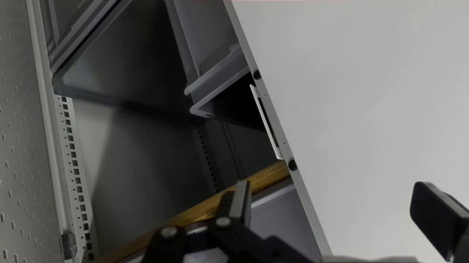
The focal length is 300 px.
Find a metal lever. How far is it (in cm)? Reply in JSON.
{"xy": [253, 88], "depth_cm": 42.3}
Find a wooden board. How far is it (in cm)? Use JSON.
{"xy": [271, 175], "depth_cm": 43.8}
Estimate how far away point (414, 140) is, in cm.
30.9
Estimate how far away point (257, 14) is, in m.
0.422
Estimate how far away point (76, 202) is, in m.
0.756
